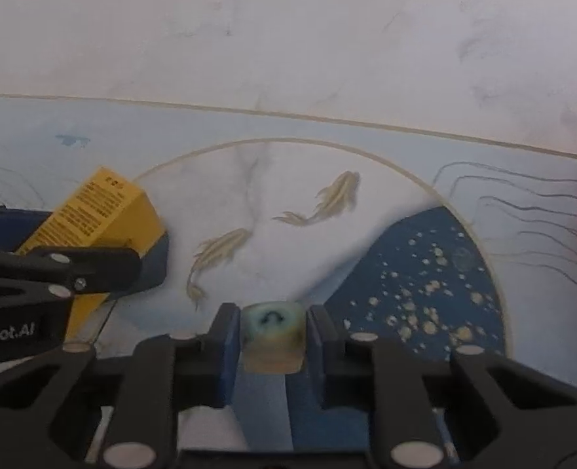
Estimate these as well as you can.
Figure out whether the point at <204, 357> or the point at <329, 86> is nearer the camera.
The point at <204, 357>

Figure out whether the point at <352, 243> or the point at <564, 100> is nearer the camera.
The point at <352, 243>

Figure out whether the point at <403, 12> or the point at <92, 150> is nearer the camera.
The point at <92, 150>

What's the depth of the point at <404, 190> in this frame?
26.9 centimetres

